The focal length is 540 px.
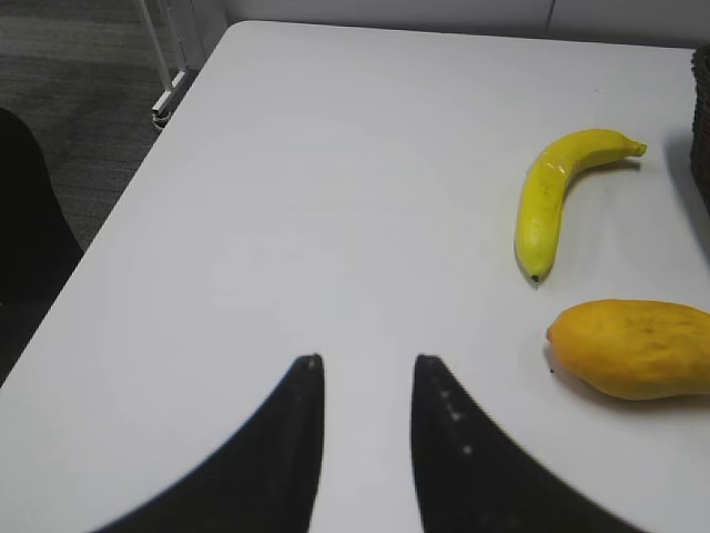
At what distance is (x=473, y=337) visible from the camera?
1.187 feet

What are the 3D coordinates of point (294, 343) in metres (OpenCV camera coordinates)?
(-0.041, 0.064, 0.367)

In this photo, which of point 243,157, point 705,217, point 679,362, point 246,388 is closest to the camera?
point 679,362

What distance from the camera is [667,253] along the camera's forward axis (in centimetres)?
39.5

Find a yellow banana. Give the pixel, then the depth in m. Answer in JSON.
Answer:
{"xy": [554, 193], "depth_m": 0.399}

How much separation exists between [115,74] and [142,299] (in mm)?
1775

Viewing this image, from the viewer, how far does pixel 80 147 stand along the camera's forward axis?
1.683 meters

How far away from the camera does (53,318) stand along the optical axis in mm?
396

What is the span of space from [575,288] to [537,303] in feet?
0.101

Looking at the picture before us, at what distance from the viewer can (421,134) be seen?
19.29 inches

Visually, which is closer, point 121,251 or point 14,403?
point 14,403

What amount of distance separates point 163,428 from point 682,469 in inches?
11.88

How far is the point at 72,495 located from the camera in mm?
322

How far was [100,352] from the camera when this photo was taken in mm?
375

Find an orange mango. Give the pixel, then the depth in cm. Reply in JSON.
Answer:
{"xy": [634, 348], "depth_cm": 29.7}

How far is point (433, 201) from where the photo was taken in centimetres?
43.9

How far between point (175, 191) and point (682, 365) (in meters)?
0.385

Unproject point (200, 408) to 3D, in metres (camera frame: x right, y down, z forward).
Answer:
(-0.097, 0.100, 0.345)

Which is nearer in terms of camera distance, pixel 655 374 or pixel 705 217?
pixel 655 374
